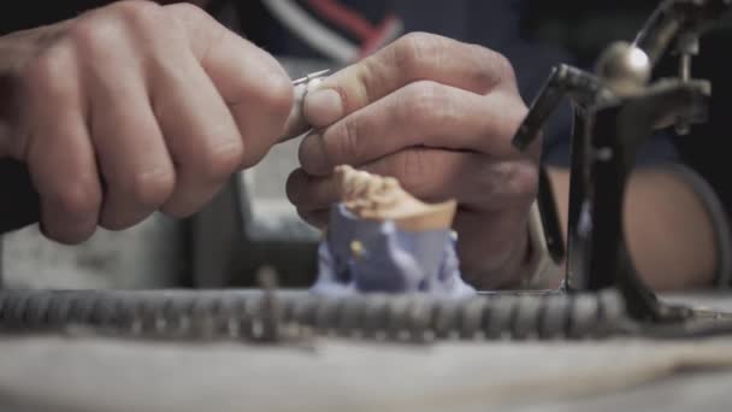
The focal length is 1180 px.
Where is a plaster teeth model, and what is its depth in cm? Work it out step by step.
Location: (388, 241)
Opposite edges: (330, 221), (474, 290)
Size in pixels = √((474 - 330)² + (290 - 221)²) = 160 px
Real size ≈ 6.2 cm
Distance = focal length · real size / size in pixels = 1180 · 6.2 / 160 = 45.7 cm
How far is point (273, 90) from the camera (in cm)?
55.6
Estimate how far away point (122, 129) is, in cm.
51.2
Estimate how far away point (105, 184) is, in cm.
53.3
